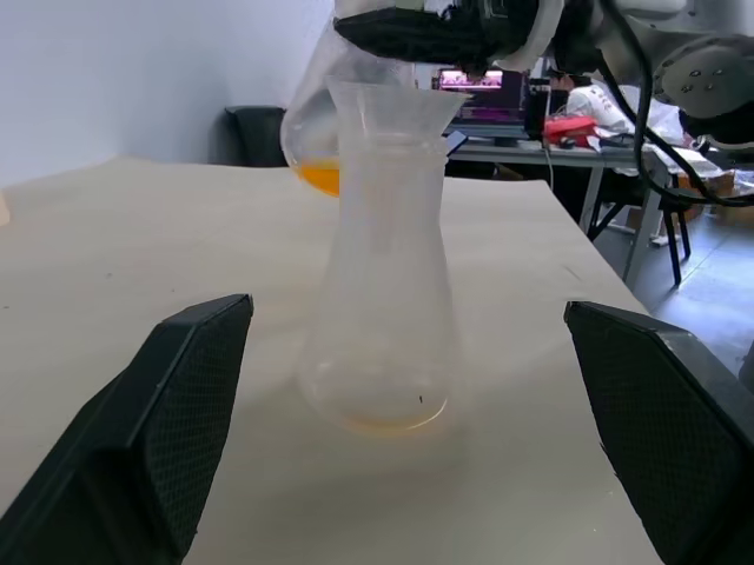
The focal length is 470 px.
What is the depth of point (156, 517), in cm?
6.1
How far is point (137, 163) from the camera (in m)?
0.80
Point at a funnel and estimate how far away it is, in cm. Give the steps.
Pixel: (372, 111)
Edges: (336, 106), (450, 120)
Span in the image = √((450 - 336)² + (120 - 106)²) = 115 px
Physical span ≈ 4.1 cm
Distance = focal length · physical span / span in the image = 470 · 4.1 / 115 = 16.8 cm
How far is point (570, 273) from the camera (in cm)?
39.2
